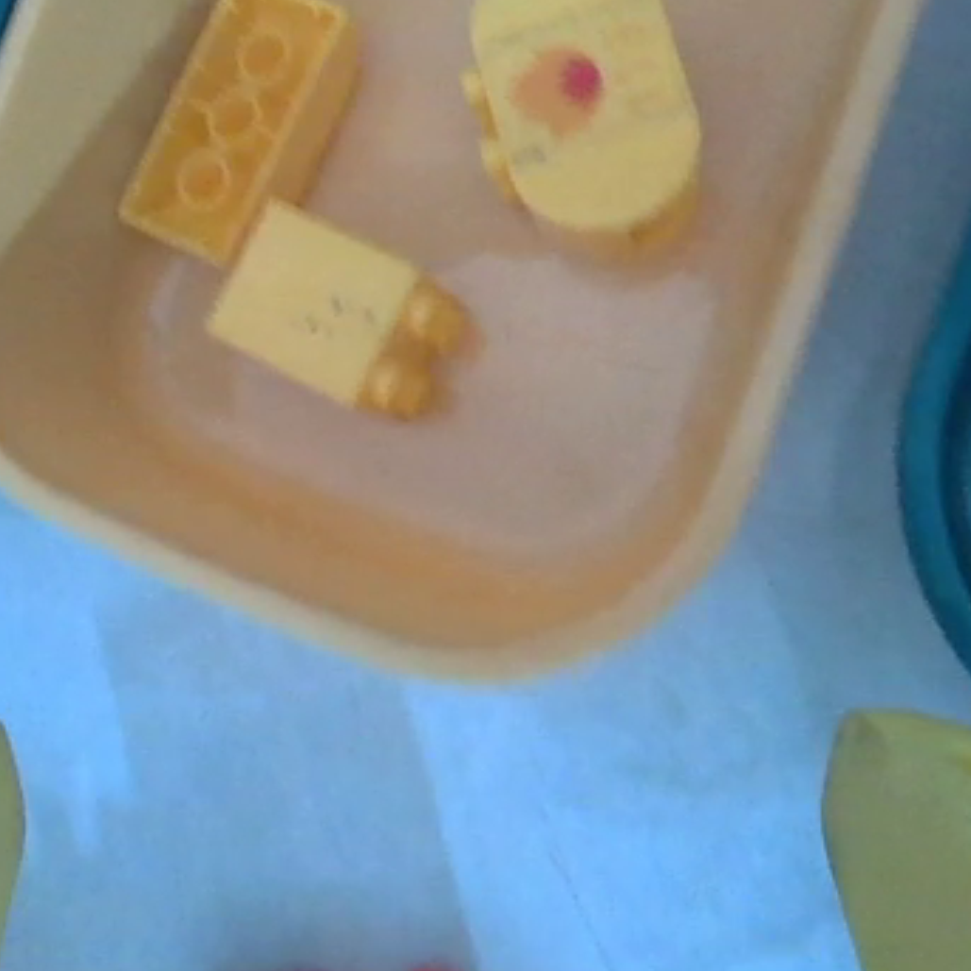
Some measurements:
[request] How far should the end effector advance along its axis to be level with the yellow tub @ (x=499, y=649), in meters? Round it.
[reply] 0.07
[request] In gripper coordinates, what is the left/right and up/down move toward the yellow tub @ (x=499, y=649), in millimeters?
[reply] right by 14, down by 48
